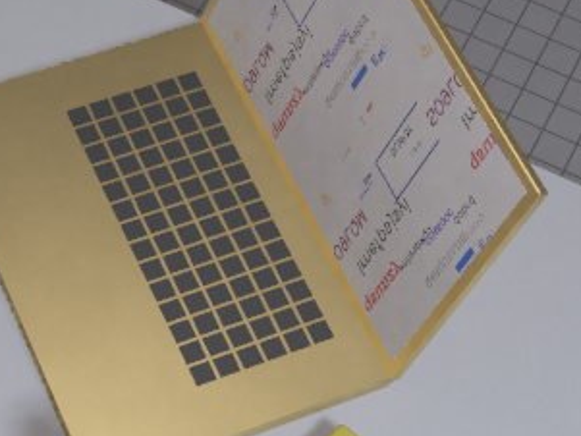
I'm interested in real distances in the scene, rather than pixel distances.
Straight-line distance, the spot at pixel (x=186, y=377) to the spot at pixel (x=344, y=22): 0.3 m.
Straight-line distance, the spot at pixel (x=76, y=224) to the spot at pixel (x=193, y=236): 0.1 m.
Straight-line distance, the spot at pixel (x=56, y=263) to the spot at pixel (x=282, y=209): 0.2 m.
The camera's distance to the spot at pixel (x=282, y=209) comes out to 1.4 m.
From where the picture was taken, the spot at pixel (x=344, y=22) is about 1.4 m away.
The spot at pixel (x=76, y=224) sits 1.4 m from the camera.
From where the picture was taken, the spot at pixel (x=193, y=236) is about 1.4 m away.
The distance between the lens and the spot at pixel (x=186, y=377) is 1.3 m.
